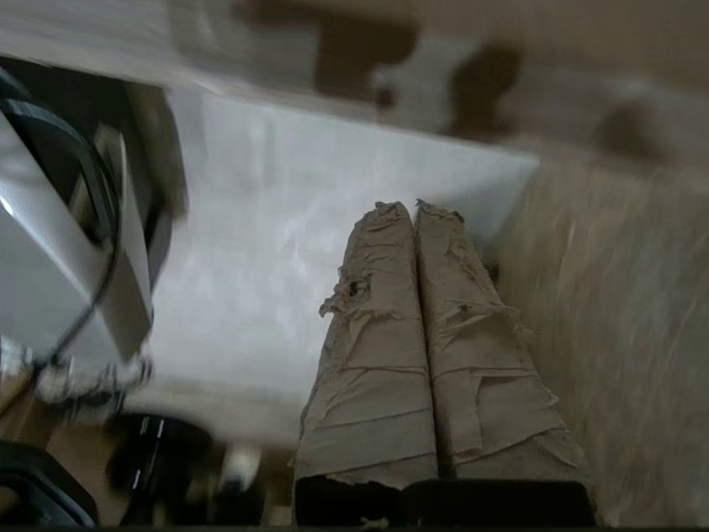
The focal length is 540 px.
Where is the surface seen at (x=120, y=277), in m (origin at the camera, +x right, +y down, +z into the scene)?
(-0.260, 0.013, 0.615)

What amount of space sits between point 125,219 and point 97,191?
5.6cm

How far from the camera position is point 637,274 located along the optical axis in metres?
0.511

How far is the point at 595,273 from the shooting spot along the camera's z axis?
57.1cm

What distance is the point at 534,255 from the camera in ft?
2.290

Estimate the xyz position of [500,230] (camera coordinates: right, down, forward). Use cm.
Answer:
(22.2, -5.4, 81.5)

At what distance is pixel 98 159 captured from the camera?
0.529 m

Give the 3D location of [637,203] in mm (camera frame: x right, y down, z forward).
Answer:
(275, -61, 519)

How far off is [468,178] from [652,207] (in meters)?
0.282

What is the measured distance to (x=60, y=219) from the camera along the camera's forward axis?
529 millimetres

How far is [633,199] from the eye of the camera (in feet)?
1.726

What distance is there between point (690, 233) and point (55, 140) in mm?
560

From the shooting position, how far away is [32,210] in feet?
1.661

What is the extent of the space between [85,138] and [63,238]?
0.102 meters

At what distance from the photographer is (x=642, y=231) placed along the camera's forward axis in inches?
19.79

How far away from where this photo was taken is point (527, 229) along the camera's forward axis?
725 mm
